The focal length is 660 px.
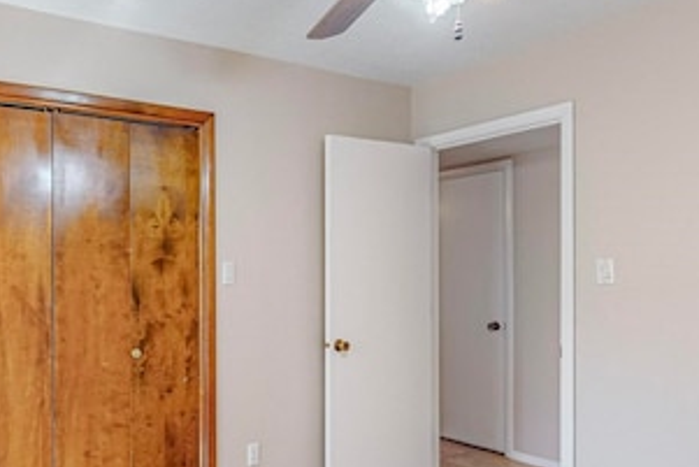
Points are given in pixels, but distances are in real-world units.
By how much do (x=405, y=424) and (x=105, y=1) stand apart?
2542mm

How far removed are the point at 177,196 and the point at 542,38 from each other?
1.84m

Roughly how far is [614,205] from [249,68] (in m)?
1.78

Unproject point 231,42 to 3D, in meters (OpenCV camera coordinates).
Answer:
(-0.57, -0.88, 3.13)

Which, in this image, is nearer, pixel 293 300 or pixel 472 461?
pixel 293 300

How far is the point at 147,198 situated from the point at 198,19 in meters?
0.80

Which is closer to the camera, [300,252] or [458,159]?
[300,252]

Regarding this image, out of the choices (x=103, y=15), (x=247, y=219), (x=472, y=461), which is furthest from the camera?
(x=472, y=461)

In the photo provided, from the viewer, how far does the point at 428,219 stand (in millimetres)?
3806

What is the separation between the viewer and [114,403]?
2791 millimetres

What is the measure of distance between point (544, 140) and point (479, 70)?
3.34 feet

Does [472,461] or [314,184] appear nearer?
[314,184]

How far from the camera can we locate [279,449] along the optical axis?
326cm

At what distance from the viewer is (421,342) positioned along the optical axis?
3723mm

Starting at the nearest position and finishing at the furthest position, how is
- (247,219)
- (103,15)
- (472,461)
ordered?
(103,15) < (247,219) < (472,461)

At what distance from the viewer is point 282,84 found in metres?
3.41

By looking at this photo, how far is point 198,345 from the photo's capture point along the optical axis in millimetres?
3038

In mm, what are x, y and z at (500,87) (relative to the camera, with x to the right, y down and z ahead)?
(729, -719, 3501)

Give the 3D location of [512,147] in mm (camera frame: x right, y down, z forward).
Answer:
(1039, -551, 4600)

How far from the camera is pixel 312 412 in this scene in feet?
11.1

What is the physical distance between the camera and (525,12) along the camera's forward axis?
2962mm

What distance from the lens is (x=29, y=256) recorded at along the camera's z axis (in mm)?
2582

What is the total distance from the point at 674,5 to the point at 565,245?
1040 millimetres
